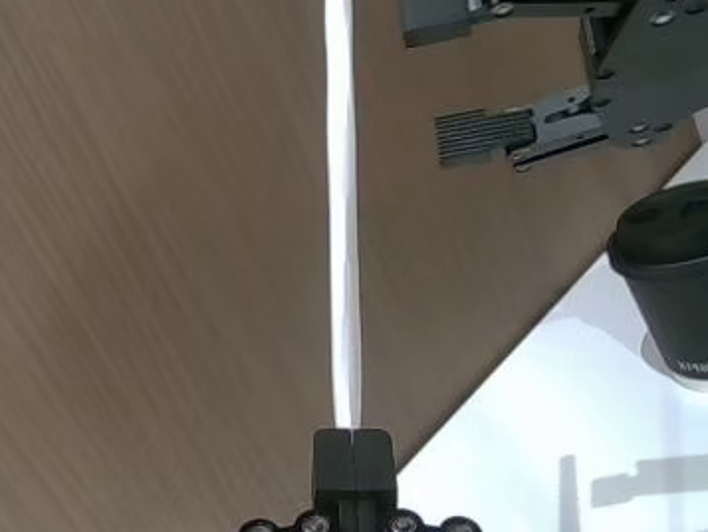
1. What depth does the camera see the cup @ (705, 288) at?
419 millimeters.
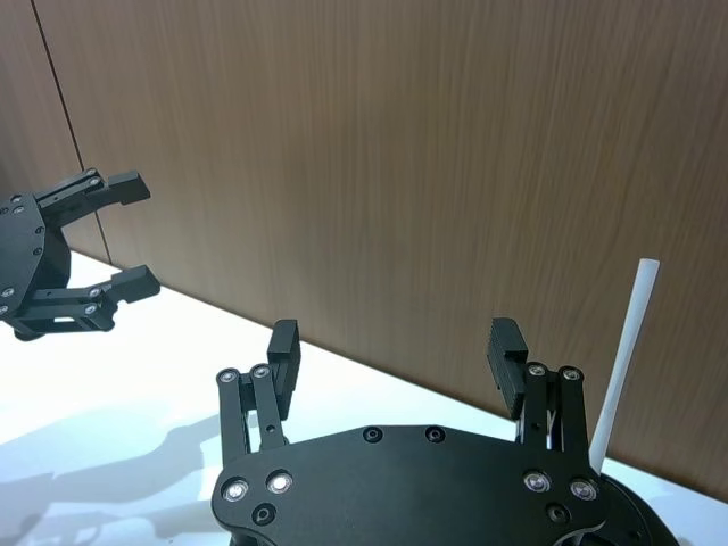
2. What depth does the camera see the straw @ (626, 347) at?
197 millimeters.
